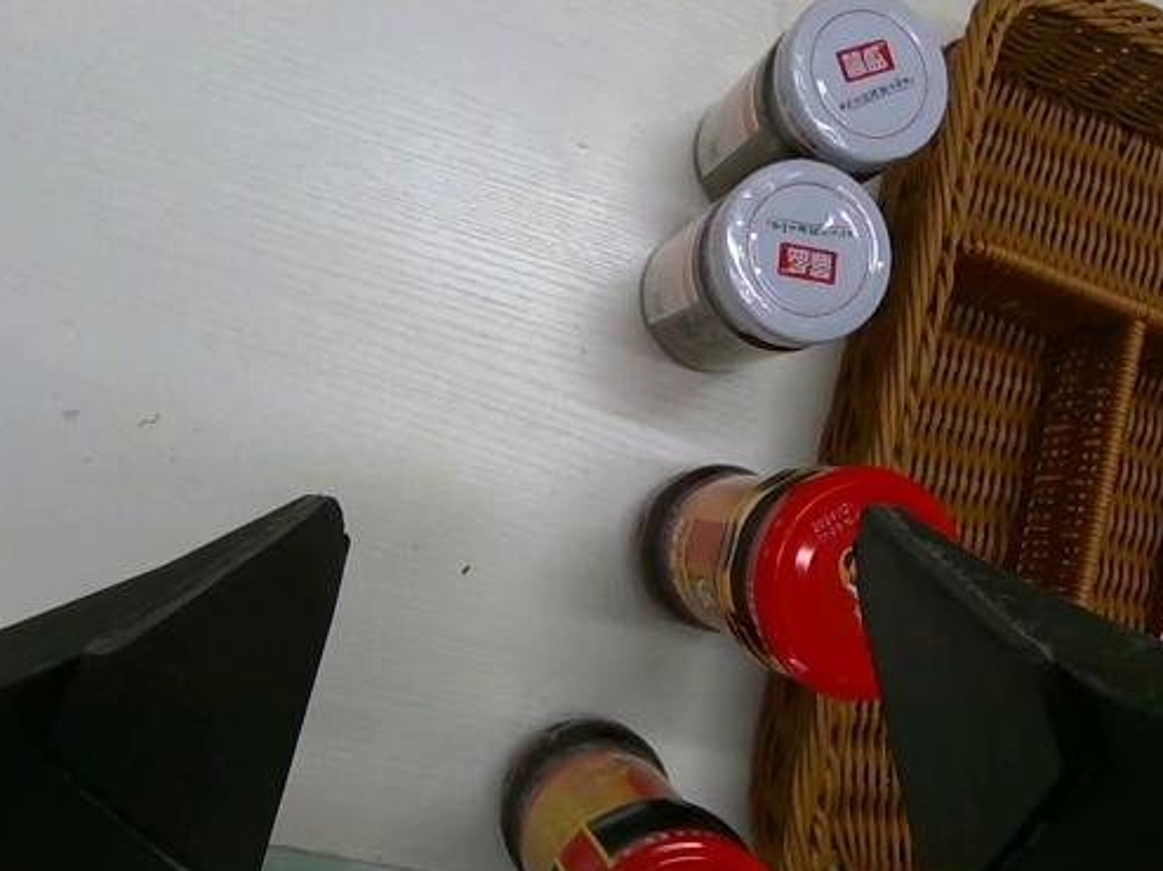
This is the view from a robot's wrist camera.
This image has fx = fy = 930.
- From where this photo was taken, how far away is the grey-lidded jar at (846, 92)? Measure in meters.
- 0.308 meters.
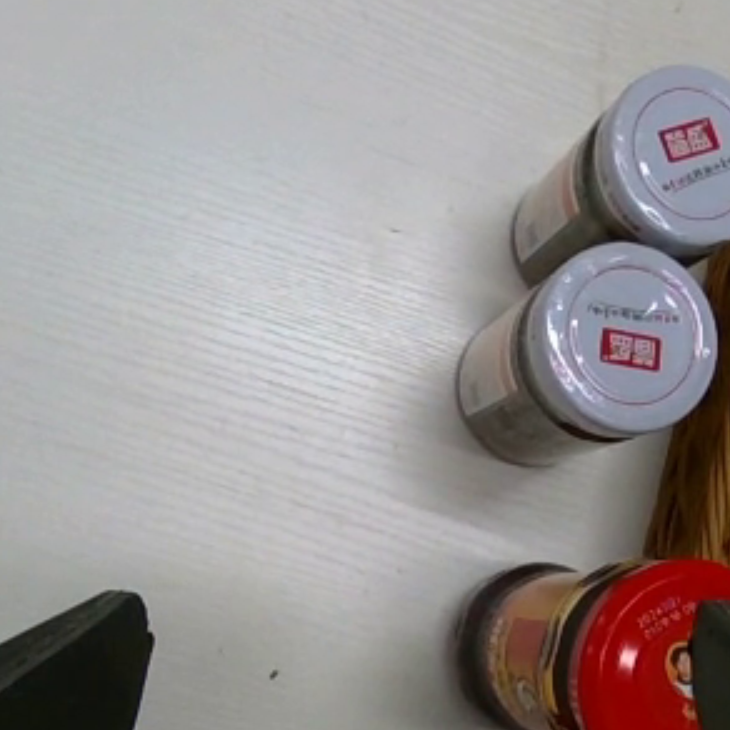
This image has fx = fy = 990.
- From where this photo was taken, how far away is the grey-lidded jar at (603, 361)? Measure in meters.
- 0.304 meters.
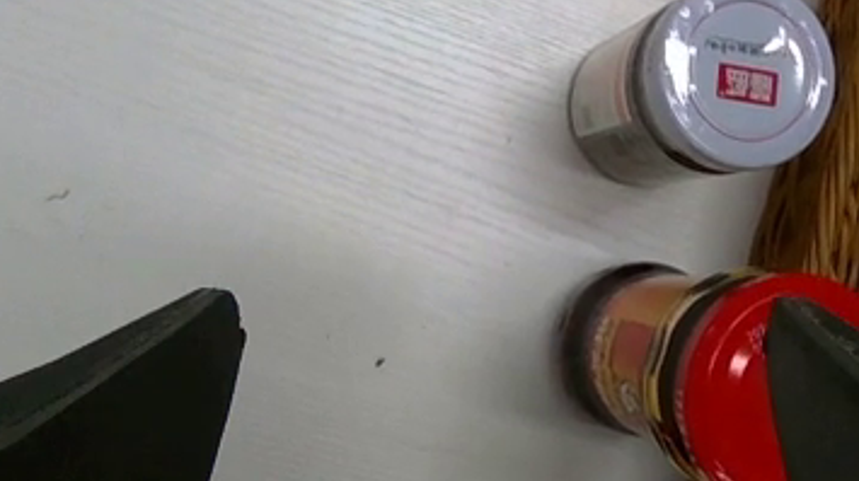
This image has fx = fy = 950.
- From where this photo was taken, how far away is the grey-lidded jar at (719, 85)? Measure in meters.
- 0.292 meters.
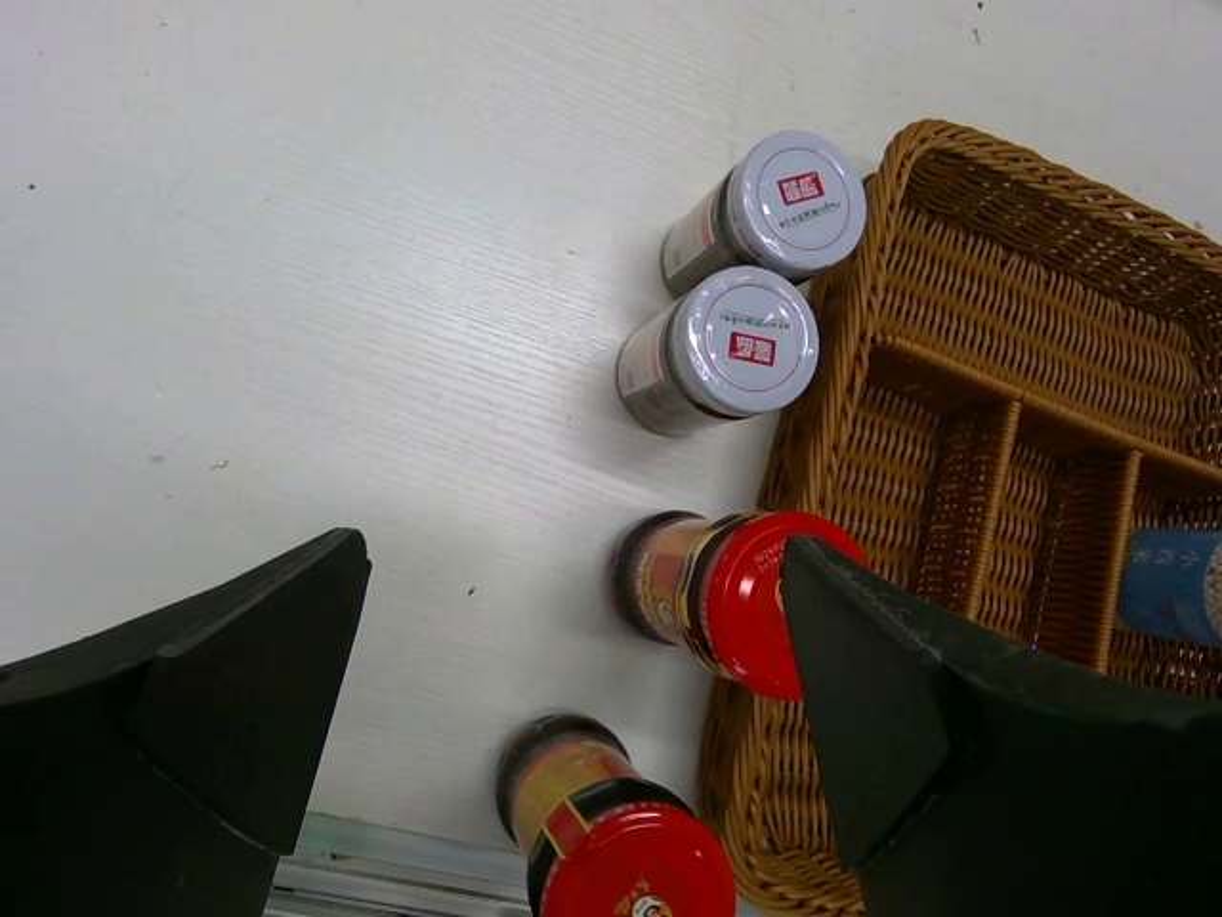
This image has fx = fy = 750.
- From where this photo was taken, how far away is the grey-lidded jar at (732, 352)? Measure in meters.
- 0.302 meters.
